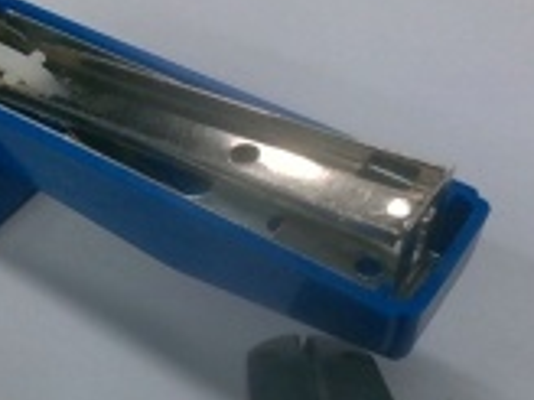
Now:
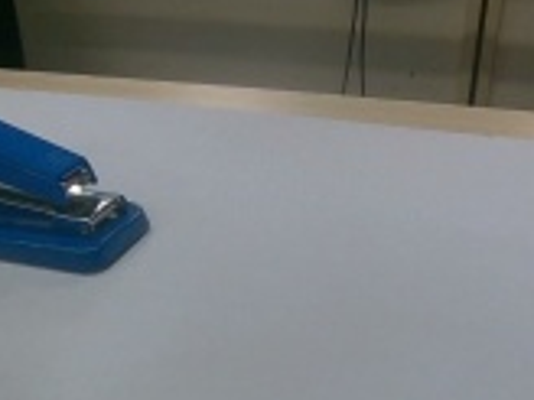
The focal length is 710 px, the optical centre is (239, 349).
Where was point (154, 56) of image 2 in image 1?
out of view
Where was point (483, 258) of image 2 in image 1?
out of view
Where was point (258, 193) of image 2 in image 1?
[351, 69]
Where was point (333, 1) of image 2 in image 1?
out of view
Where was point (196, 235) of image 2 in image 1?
hidden
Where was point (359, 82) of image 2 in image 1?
out of view
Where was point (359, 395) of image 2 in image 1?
out of view
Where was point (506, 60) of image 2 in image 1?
out of view
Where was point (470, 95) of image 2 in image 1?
out of view
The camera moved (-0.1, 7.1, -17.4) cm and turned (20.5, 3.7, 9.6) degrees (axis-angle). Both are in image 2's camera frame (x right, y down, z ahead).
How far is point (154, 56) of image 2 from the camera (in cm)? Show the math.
In image 1: out of view, so can't triangulate
Estimated depth ≈ 157.5 cm
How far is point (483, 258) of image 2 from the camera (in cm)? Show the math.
In image 1: out of view, so can't triangulate
Estimated depth ≈ 29.0 cm
